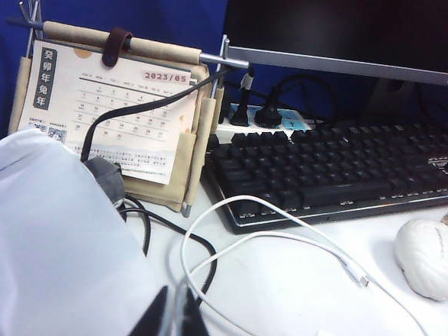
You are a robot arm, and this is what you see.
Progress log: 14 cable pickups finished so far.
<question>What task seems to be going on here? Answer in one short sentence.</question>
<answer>The gripper seems to be handling a white cable on the desk.</answer>
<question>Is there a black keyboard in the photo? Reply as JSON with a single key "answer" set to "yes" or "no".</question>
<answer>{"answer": "yes"}</answer>
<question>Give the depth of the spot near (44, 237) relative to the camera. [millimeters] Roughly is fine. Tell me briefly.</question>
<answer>Maybe 236 millimetres.</answer>
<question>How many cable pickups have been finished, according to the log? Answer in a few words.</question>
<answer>14 cable pickups</answer>
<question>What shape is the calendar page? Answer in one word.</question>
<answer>rectangular</answer>
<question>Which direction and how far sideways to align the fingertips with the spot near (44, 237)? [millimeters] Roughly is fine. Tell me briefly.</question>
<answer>Something like 104 millimetres to the left.</answer>
